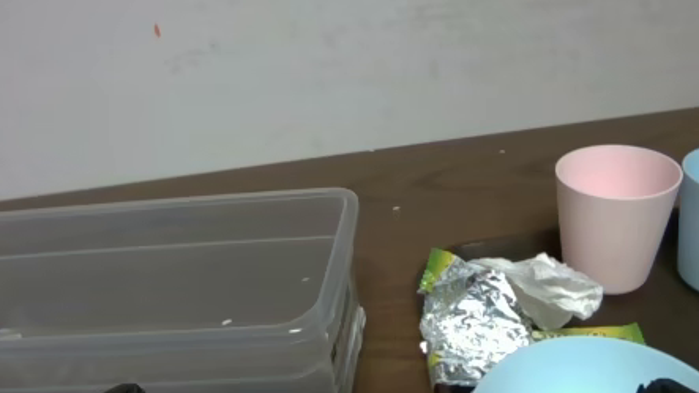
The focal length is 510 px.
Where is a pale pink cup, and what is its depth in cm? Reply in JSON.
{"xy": [617, 180], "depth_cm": 35.6}
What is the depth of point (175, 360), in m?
0.236
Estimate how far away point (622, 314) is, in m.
0.336
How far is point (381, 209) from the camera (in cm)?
49.5
